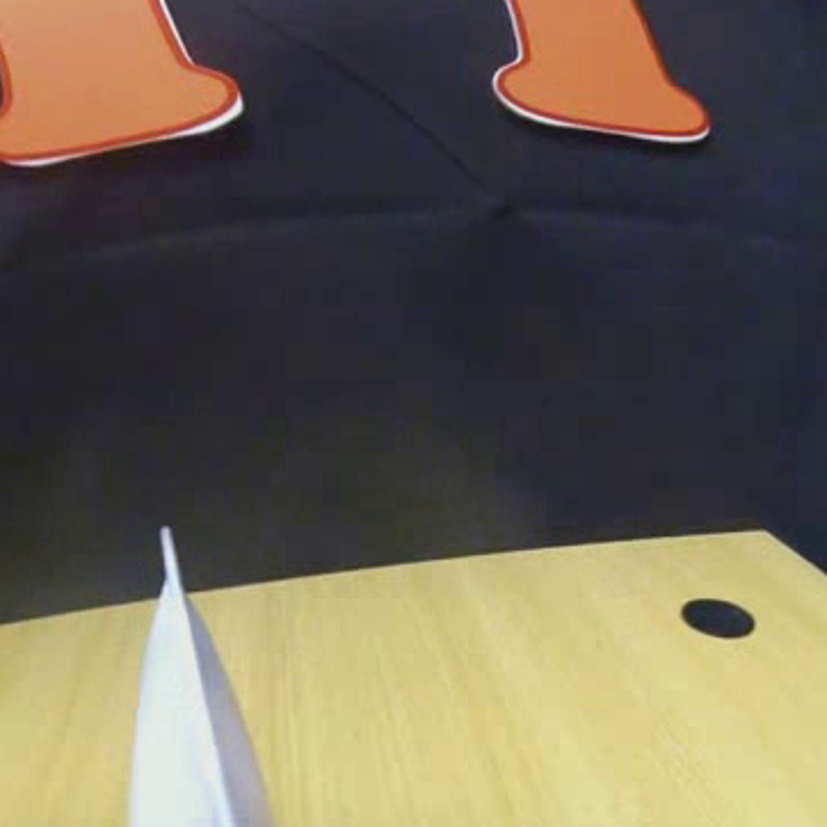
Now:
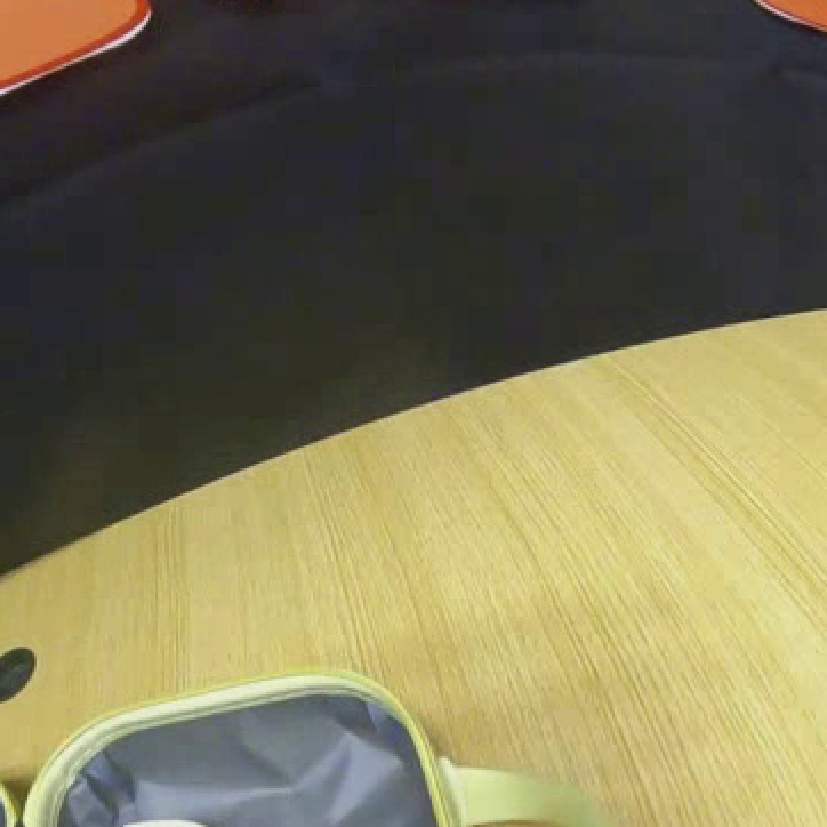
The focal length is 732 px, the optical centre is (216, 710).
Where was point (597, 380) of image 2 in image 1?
[255, 605]
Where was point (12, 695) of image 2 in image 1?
out of view
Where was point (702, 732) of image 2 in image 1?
out of view
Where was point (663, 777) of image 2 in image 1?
out of view
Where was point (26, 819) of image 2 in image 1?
out of view
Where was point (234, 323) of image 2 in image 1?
out of view
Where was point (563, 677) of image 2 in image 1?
out of view
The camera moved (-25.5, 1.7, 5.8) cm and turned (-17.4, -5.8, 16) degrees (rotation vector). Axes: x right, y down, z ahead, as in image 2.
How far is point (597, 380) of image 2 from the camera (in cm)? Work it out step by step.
In image 1: (255, 605)
Lens distortion: too large to triangulate
Estimated depth: about 45.0 cm
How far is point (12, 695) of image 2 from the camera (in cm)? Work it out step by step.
In image 1: out of view, so can't triangulate
Estimated depth: about 54.7 cm
